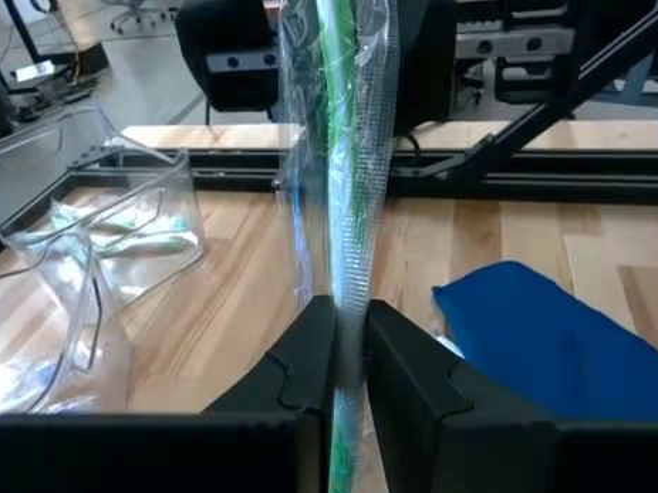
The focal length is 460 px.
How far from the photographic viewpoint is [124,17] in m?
4.901

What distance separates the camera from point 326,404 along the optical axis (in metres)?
0.064

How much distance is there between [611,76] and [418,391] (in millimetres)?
422

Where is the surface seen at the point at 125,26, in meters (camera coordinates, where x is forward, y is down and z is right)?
(5.067, -2.487, -2.297)

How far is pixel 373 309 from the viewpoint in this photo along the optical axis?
100 mm

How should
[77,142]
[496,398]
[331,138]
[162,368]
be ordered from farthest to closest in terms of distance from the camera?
[77,142] → [162,368] → [331,138] → [496,398]

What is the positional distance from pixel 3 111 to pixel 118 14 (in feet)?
8.206

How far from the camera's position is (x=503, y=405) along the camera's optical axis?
0.201 ft

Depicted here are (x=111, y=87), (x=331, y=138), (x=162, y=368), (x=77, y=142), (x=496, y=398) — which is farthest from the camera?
(x=111, y=87)

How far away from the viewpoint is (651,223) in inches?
16.84

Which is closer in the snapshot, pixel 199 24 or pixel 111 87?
pixel 199 24

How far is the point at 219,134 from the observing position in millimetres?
680

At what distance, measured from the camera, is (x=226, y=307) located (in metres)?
0.407

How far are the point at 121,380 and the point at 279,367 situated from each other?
33.6cm

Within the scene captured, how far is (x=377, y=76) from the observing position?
0.094 metres

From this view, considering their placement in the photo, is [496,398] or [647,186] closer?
[496,398]

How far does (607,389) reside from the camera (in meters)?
0.303

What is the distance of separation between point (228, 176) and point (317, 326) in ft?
1.626

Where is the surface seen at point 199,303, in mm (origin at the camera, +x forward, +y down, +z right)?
(414, 52, -118)

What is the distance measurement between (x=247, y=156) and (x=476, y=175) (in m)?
0.281

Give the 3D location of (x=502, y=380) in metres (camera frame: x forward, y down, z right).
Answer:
(0.310, 0.089, 0.115)

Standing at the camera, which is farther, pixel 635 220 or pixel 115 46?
pixel 115 46

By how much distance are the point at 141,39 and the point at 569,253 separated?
216.83 inches
